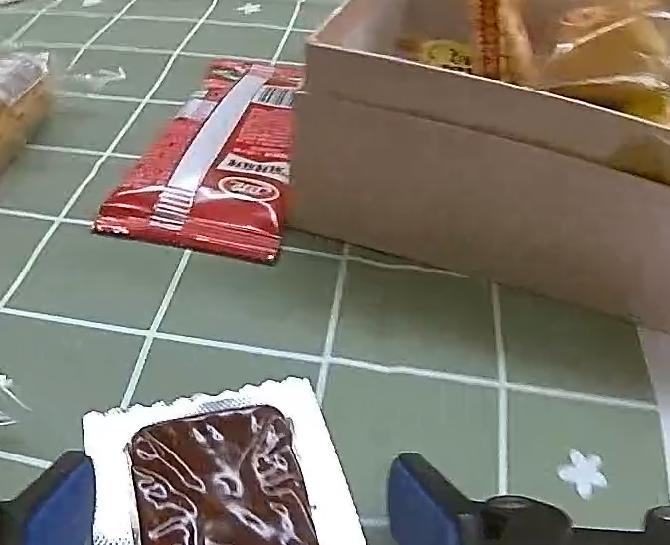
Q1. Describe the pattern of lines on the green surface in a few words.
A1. White grid lines

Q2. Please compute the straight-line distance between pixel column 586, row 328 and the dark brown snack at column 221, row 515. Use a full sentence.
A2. The segment joining pixel column 586, row 328 and the dark brown snack at column 221, row 515 has a length of 13.1 cm.

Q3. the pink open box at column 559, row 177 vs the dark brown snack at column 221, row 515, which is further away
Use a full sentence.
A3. Comparing how far the pink open box at column 559, row 177 and the dark brown snack at column 221, row 515 are from the camera, the farther is the pink open box.

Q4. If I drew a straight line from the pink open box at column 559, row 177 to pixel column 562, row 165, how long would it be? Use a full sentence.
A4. A straight line from the pink open box at column 559, row 177 to pixel column 562, row 165 would be 0.4 cm long.

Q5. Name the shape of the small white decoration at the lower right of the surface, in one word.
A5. Flower

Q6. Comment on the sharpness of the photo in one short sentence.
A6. The image is somewhat soft and lacks fine detail.

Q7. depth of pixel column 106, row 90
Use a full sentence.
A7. The camera sees pixel column 106, row 90 at a depth of 33.0 cm.

